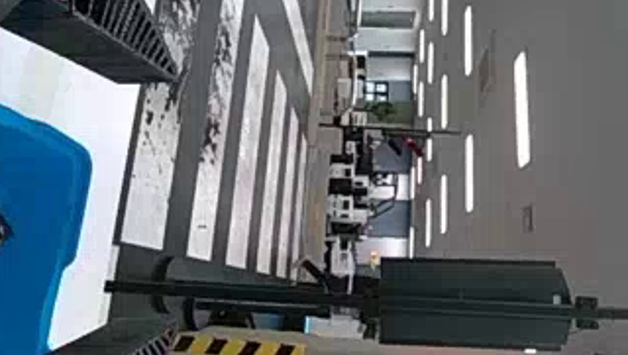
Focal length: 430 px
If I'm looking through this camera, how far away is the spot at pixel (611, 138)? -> 2.8 m
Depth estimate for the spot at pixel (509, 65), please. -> 5.2 m
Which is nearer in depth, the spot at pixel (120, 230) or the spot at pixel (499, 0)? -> The spot at pixel (120, 230)
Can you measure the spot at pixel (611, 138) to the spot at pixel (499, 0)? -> 3.8 m
